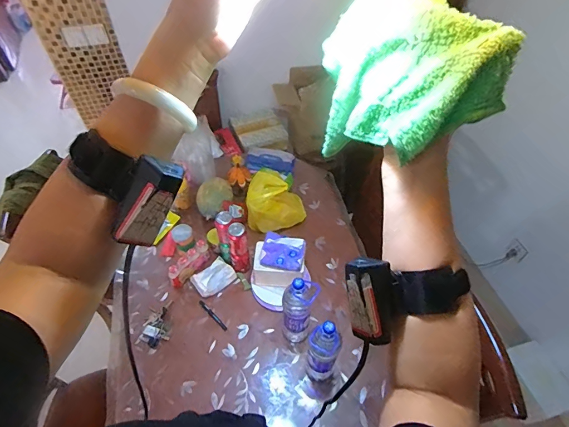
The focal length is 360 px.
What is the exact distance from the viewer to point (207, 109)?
1884 millimetres

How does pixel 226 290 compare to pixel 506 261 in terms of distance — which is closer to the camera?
pixel 226 290

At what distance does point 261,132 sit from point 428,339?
175.7 cm

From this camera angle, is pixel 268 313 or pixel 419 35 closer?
pixel 419 35

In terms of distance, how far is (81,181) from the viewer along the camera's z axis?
0.279 m

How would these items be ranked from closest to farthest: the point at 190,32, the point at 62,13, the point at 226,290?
the point at 190,32 < the point at 226,290 < the point at 62,13

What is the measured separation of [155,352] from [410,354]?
3.380 ft

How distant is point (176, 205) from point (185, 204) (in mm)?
37

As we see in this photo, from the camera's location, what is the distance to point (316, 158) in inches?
85.00

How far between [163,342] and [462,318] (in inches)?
41.90

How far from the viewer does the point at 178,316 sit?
1200mm

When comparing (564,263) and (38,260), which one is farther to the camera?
(564,263)

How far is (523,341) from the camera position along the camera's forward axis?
166.5cm

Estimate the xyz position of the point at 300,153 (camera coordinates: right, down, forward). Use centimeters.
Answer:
(9.8, -35.7, 215.2)

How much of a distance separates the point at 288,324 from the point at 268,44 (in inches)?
57.10

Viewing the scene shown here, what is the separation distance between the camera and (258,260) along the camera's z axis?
1186 mm

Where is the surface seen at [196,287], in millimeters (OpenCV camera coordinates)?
(-297, 250, 1223)

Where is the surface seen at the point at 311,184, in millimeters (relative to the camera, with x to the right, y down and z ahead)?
(121, -129, 1622)

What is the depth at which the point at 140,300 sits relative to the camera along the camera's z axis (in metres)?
1.224

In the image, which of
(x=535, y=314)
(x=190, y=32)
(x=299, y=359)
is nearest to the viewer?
(x=190, y=32)

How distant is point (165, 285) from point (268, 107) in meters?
1.202

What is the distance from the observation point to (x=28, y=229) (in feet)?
0.907

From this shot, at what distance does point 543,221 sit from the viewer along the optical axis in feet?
5.624
